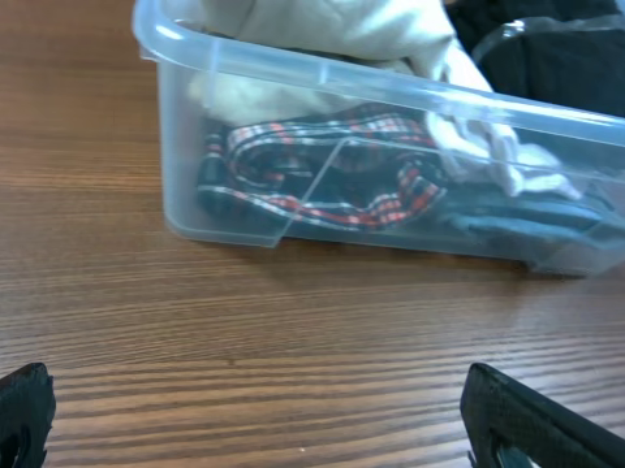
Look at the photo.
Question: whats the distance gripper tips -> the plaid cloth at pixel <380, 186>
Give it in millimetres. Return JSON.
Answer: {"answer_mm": 167}

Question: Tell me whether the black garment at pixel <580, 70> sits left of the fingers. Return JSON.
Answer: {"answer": false}

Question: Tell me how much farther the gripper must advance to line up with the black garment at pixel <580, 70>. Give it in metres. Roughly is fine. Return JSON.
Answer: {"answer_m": 0.23}

